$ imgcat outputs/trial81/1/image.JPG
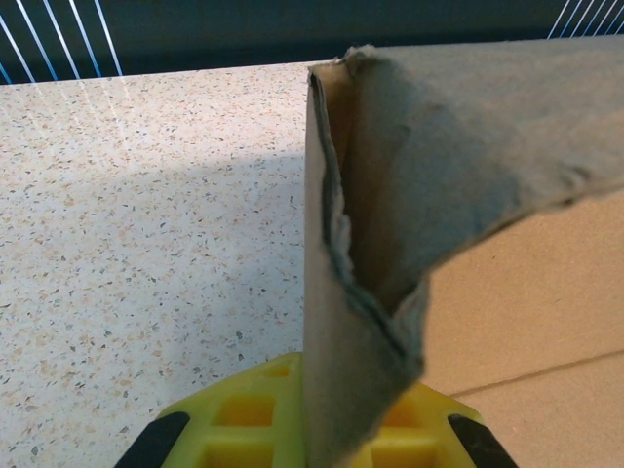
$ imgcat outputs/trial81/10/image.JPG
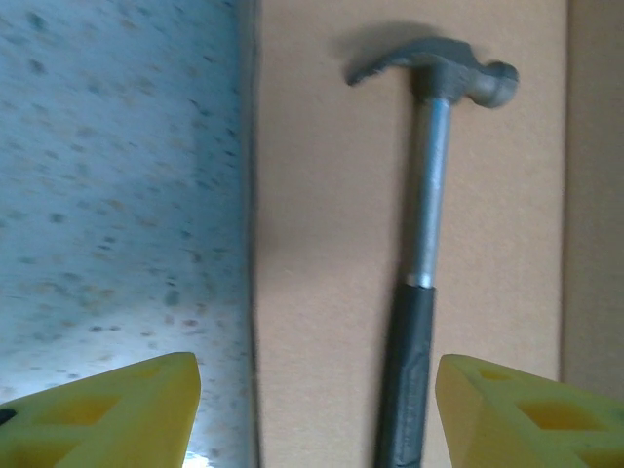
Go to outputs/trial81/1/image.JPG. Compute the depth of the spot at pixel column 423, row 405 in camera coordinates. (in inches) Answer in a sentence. It's roughly 2.6 inches from the lens.
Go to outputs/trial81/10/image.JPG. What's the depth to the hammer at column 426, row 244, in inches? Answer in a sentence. Its depth is about 5.8 inches.
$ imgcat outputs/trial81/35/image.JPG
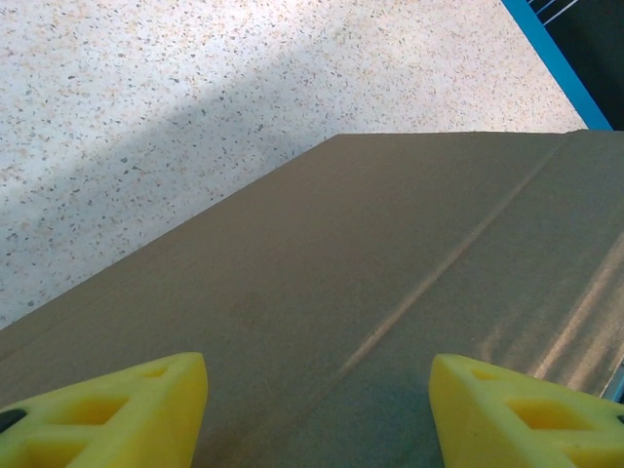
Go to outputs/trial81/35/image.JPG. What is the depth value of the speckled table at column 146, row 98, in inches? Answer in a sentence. The speckled table at column 146, row 98 sits about 11.2 inches away.
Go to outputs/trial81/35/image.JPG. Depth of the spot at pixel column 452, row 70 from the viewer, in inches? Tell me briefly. About 16.5 inches from the camera.
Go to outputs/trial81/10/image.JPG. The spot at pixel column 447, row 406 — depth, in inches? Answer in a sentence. That's 3.4 inches.
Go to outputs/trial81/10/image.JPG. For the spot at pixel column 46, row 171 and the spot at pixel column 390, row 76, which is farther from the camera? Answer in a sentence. I think the spot at pixel column 390, row 76.
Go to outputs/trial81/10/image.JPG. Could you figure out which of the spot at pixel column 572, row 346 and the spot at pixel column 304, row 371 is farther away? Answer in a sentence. My answer is the spot at pixel column 572, row 346.
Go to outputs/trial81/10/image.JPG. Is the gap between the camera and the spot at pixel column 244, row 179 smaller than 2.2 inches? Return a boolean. false
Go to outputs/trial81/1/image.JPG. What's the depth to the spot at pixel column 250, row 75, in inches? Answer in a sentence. Its depth is about 14.0 inches.
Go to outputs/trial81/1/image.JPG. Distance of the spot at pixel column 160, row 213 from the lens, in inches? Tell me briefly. Close to 9.8 inches.
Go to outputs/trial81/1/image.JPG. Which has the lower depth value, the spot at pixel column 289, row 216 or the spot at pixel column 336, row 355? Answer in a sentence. The closer one is the spot at pixel column 336, row 355.
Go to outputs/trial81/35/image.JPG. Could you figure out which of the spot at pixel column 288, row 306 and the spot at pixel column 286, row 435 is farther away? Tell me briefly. Probably the spot at pixel column 288, row 306.
